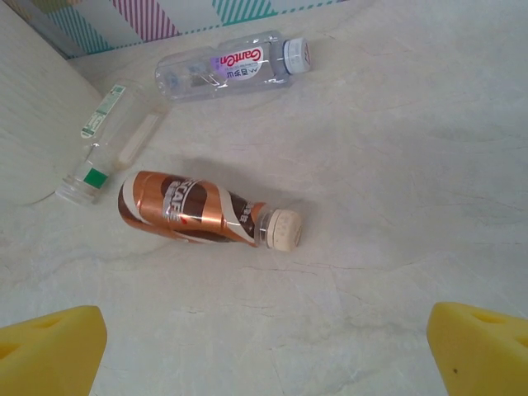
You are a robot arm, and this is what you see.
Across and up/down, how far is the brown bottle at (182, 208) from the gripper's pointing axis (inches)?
left 2.5 in, down 1.9 in
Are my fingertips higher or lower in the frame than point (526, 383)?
higher
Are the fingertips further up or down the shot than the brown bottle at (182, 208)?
down
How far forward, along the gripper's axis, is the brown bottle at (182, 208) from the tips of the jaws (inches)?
6.3 in
